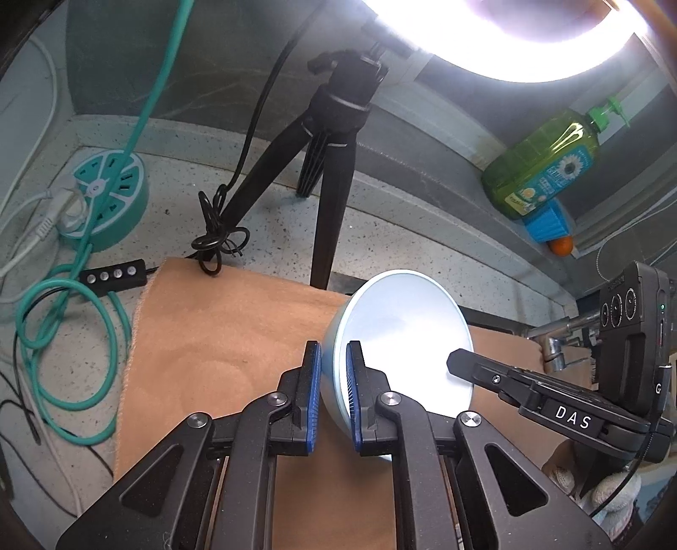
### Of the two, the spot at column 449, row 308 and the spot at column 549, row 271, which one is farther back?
The farther one is the spot at column 549, row 271.

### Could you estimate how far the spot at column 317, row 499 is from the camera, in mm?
Around 150 mm.

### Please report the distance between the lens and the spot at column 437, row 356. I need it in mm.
Roughly 172 mm.

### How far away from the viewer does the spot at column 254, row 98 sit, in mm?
About 200 mm from the camera.

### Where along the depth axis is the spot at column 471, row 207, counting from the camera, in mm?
I'd estimate 312 mm.

